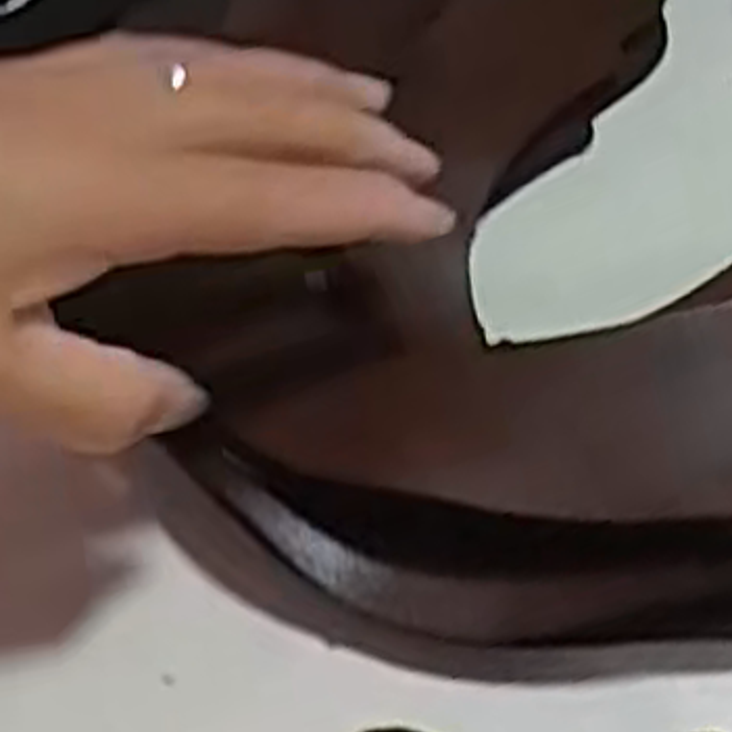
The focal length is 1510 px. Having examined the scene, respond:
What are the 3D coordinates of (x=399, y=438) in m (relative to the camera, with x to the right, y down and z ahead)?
(0.008, 0.017, 0.351)

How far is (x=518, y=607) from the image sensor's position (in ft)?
1.117

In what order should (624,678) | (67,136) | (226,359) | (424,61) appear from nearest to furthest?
(67,136)
(624,678)
(226,359)
(424,61)

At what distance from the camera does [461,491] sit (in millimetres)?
336

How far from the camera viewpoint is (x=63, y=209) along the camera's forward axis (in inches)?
11.69

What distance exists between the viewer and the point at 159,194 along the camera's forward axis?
308mm

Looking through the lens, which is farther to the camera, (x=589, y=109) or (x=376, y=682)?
(x=589, y=109)

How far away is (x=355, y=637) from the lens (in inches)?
14.07

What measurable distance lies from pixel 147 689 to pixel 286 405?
0.073 metres

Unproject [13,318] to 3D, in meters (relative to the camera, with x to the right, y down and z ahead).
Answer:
(-0.069, -0.010, 0.300)

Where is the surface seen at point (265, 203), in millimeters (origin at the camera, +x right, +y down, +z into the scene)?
(-21, -35, 321)

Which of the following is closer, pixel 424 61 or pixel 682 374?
pixel 682 374

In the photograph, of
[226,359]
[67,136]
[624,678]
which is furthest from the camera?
[226,359]

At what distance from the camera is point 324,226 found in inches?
12.81

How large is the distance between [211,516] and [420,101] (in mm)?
163

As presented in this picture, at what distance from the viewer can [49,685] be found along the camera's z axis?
36.1 cm

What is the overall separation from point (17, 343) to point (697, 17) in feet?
1.010

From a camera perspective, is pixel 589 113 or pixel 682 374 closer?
pixel 682 374

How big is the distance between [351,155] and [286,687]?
0.123 metres

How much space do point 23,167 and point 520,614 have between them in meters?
0.146

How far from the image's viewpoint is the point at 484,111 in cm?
46.9

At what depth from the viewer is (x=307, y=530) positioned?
14.03 inches

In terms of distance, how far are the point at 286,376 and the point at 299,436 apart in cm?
2.8
